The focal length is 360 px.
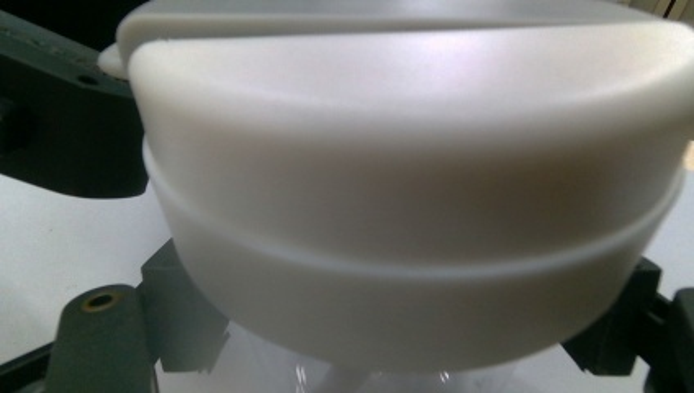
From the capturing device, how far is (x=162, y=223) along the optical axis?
191mm

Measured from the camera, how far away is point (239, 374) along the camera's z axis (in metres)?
0.128

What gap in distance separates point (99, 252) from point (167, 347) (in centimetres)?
13.1

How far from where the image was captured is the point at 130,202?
0.205 meters

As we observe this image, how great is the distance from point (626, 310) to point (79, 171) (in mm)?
110

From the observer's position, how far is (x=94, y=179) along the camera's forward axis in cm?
6.7

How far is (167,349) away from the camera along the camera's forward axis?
0.073 meters

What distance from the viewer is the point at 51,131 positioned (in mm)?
61

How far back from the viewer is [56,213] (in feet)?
0.643

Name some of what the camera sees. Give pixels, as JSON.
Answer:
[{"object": "clear wall", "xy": [270, 369]}, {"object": "lid", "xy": [410, 203]}]

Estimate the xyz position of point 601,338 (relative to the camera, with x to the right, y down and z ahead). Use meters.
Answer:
(0.054, 0.030, 0.075)

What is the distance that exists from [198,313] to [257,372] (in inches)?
2.71

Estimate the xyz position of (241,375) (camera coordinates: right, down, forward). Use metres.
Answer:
(-0.038, 0.065, 0.127)

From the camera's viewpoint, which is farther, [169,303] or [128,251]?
[128,251]

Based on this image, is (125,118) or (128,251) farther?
(128,251)

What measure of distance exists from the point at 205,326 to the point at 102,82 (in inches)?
1.99

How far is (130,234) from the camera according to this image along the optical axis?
18.4 centimetres
